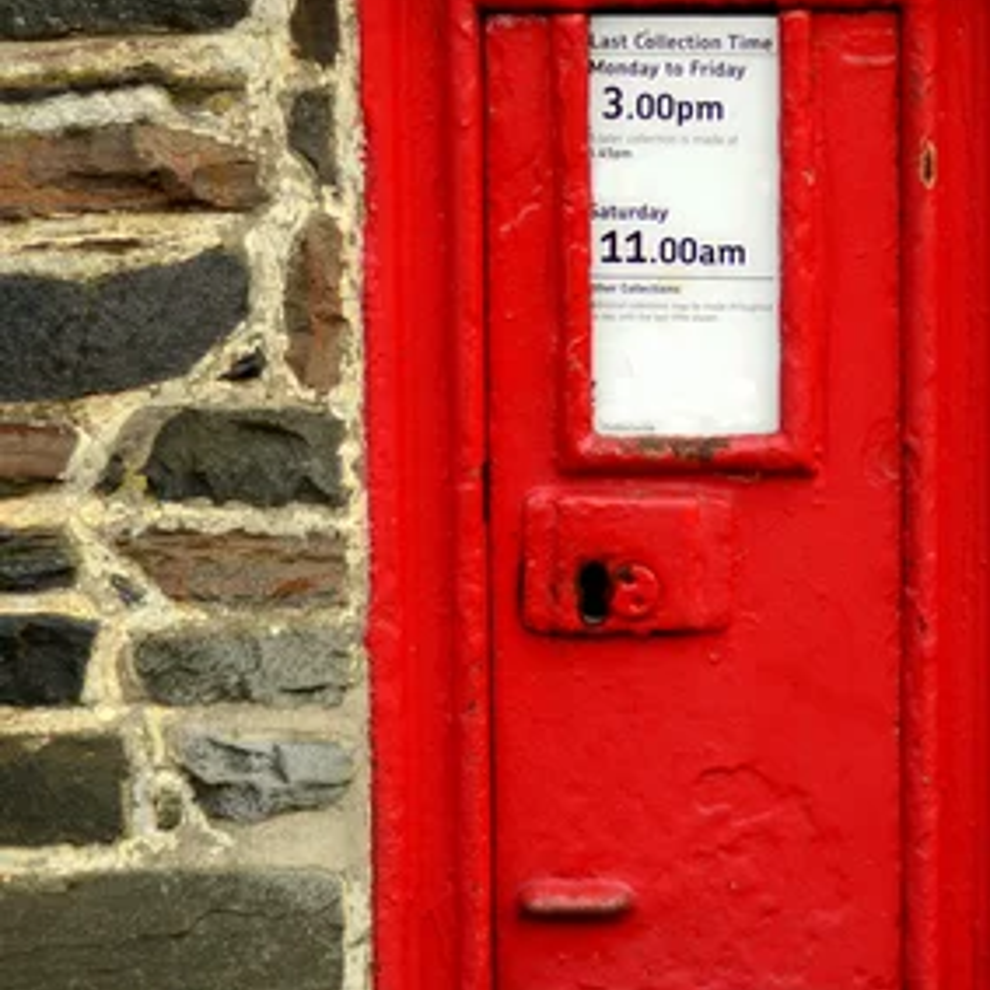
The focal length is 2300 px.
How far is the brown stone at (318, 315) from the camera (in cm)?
270.9
